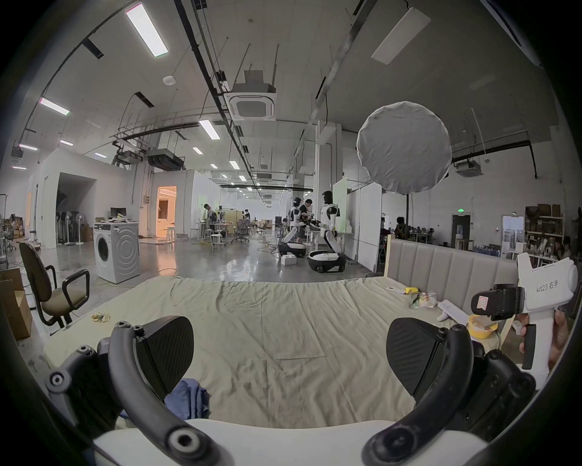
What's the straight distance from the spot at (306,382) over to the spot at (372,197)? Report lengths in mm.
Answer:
3320 mm
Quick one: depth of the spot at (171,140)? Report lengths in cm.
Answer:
544.3 cm
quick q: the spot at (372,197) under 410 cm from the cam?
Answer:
Yep
